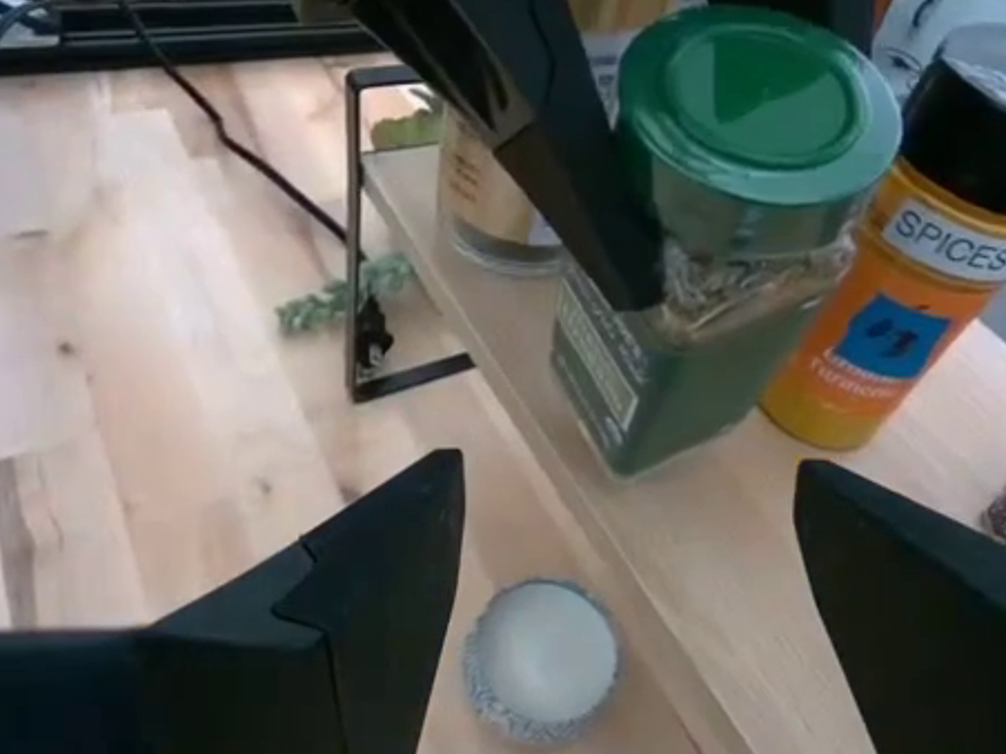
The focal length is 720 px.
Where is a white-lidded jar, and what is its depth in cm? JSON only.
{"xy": [544, 652], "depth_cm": 27.9}
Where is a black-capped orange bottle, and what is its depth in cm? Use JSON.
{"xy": [944, 247], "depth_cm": 16.8}
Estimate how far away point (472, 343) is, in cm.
22.9
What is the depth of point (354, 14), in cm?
12.4
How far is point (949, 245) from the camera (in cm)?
16.7
